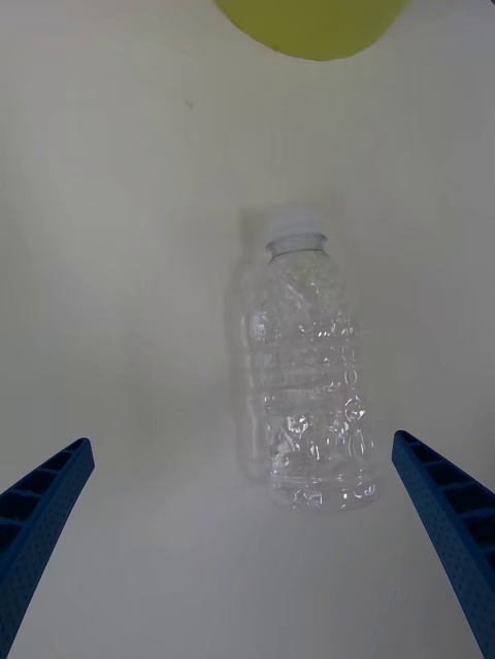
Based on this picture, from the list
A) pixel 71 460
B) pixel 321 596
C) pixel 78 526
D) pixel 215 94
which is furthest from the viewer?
pixel 215 94

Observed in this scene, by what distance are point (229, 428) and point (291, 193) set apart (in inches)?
6.16

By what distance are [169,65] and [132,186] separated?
0.088m

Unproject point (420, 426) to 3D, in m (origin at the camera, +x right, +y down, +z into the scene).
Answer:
(0.113, 0.062, 0.262)

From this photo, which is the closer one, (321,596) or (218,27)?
(321,596)

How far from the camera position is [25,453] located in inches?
8.38

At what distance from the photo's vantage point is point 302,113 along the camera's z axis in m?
0.276

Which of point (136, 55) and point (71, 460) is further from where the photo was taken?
point (136, 55)

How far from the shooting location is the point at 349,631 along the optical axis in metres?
0.240

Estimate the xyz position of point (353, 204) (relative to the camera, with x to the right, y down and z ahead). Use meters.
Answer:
(0.073, -0.087, 0.274)

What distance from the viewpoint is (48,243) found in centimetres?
23.0

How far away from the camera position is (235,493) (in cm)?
23.4

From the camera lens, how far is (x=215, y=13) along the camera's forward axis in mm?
271

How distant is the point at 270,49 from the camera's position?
10.91 inches

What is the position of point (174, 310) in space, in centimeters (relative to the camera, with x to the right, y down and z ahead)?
(-4.2, -1.3, 23.9)

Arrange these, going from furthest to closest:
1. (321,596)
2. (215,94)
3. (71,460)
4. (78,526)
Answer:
(215,94), (321,596), (78,526), (71,460)

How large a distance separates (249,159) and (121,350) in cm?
14.8

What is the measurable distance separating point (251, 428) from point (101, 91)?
0.227 metres

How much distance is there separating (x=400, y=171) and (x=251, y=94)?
0.117m

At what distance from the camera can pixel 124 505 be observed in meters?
0.221

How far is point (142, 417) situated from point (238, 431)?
56 mm

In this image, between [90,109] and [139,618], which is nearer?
[139,618]

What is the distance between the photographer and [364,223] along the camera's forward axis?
274 mm
